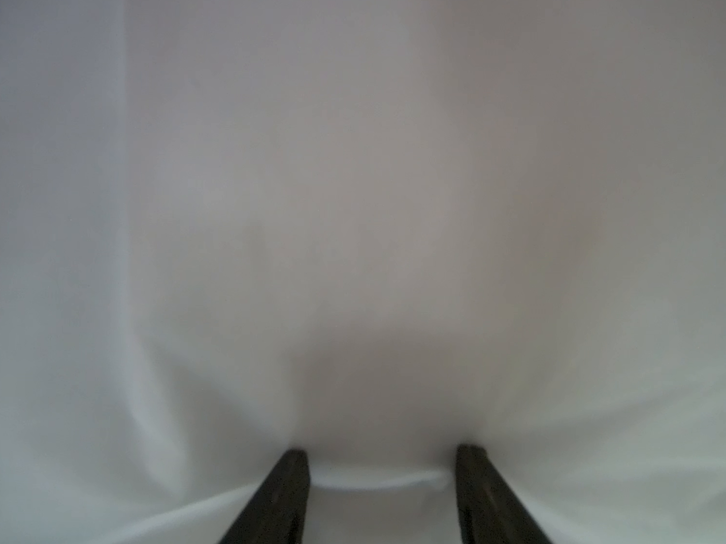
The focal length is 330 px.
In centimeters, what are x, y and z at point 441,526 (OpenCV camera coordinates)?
(2.2, 6.6, 8.9)

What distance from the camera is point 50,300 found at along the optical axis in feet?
0.282

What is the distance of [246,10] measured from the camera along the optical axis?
0.080 meters

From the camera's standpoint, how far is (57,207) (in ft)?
0.272

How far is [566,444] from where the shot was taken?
0.085 metres

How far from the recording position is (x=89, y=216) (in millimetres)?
83

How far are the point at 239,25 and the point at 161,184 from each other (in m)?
0.040

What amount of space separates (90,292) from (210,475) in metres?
0.055

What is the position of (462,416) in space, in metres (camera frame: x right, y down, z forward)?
(0.027, 0.037, 0.087)

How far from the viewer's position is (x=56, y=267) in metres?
0.085

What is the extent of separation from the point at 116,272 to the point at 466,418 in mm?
97

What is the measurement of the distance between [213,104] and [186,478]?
9.2cm

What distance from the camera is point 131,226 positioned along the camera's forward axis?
0.083m

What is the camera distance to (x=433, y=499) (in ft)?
0.291

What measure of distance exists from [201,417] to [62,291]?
45 mm

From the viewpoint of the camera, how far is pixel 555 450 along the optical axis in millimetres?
85

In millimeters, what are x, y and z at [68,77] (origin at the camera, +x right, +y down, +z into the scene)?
(-67, -42, 79)
